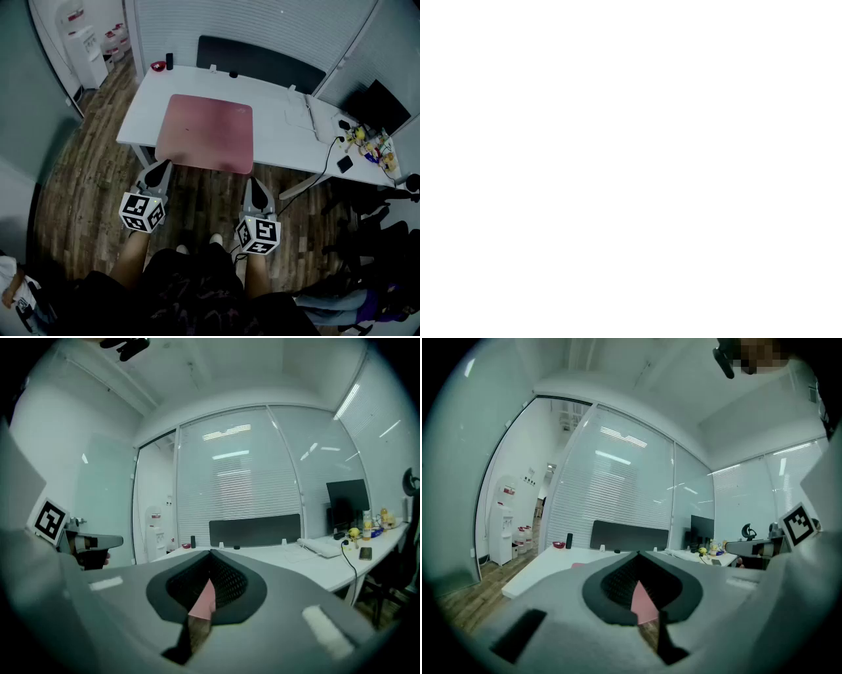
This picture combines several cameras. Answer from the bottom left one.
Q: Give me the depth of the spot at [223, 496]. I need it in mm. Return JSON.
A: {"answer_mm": 909}
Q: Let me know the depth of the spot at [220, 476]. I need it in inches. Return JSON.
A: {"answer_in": 36.9}
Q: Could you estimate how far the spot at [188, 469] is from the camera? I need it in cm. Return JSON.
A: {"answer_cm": 106.4}
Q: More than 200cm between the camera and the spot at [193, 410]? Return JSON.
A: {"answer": false}
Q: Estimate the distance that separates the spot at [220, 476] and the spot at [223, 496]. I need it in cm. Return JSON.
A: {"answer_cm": 19.5}
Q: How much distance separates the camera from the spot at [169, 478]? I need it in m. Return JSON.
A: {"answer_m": 2.600}
